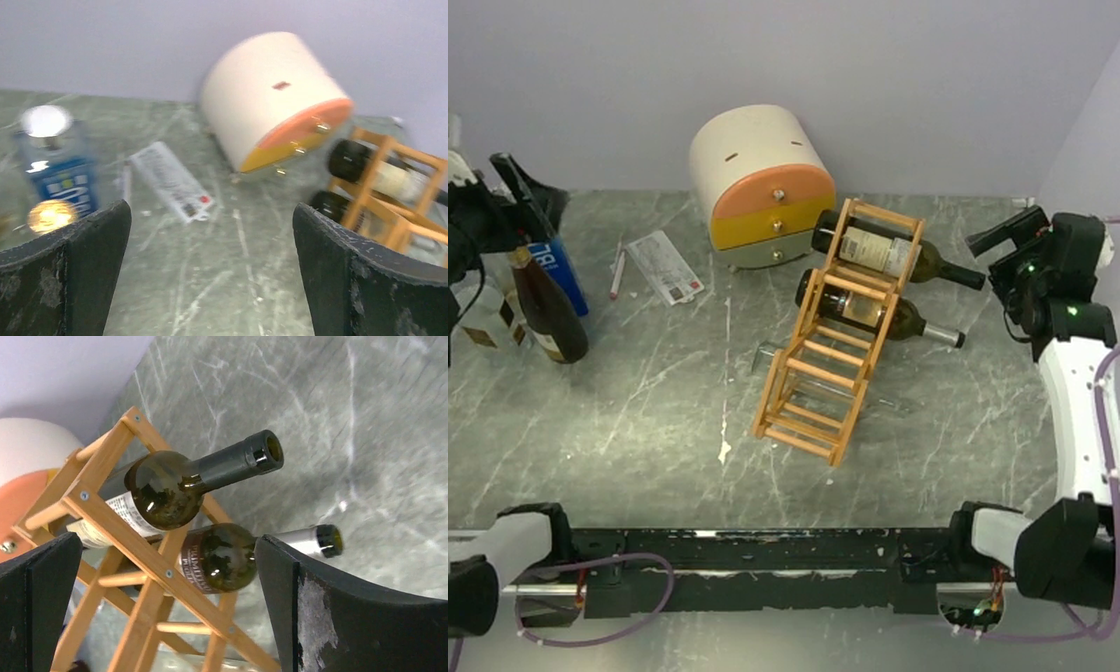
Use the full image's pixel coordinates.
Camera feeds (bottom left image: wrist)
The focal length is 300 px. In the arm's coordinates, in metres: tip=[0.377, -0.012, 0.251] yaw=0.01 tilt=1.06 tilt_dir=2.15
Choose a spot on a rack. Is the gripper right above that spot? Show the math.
Rack: pixel (111, 522)
Where the gripper would land: (332, 512)
Offset right in the image ≈ -0.101 m
Offset up in the image ≈ -0.001 m
Image right, in the arm's axes = (cos(yaw), sin(yaw)) = (cos(0.01), sin(0.01)) = (1.000, 0.010)
Image up, in the arm's axes = (-sin(yaw), cos(yaw)) = (-0.010, 1.000)
Move = offset right × image right + offset up × image up = -0.101 × (1.000, 0.010) + (-0.001) × (-0.010, 1.000) = (-0.101, -0.002) m
Goal = tip + move = (0.377, -0.012) + (-0.101, -0.002) = (0.276, -0.014) m
Length of the move = √((-0.101)² + (-0.002)²) = 0.101 m
Lined up (within 0.02 m)? 0.101 ≥ 0.02, so no
